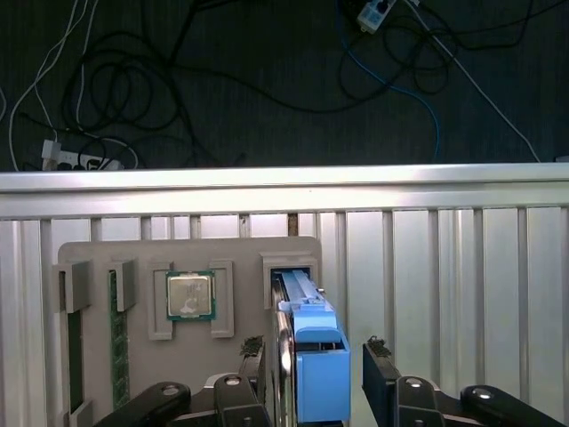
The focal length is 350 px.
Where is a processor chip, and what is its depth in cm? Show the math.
Pixel: (190, 294)
Edge pixels: (190, 271), (190, 319)
Span in pixels = 319 - 271 = 48 px
True span ≈ 3.7 cm
Distance from the camera = focal length · true span / span in pixels = 350 · 3.7 / 48 = 27.0 cm
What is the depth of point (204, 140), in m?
1.09
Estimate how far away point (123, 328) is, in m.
0.27
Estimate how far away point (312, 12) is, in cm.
110.1
